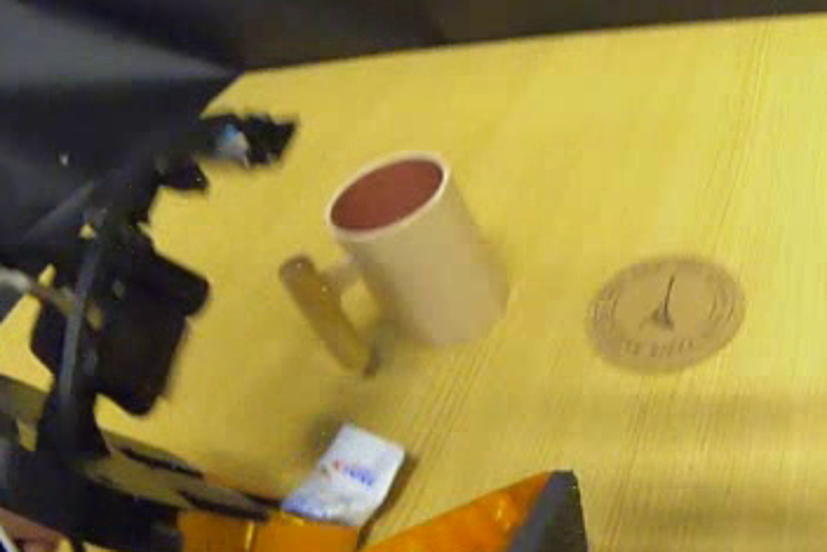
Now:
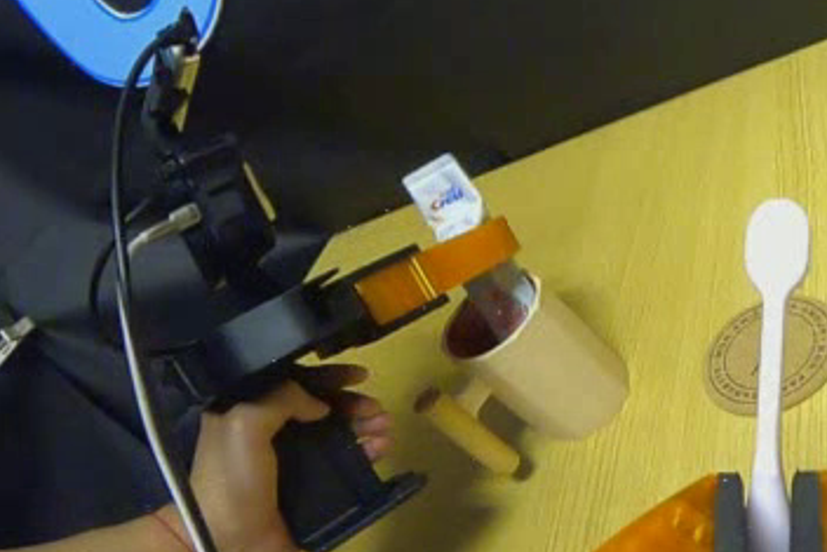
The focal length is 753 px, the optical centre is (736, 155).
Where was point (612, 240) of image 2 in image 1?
[528, 153]
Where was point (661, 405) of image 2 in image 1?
[534, 334]
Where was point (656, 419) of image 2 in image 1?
[525, 348]
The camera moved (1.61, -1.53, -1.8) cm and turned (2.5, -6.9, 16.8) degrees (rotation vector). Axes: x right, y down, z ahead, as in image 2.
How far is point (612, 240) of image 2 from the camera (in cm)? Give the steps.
Same point in image 1: (528, 153)
Lens distortion: too large to triangulate
Estimated depth ≈ 61.2 cm
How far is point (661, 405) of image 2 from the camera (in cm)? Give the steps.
Same point in image 1: (534, 334)
Lens distortion: too large to triangulate
Estimated depth ≈ 43.3 cm
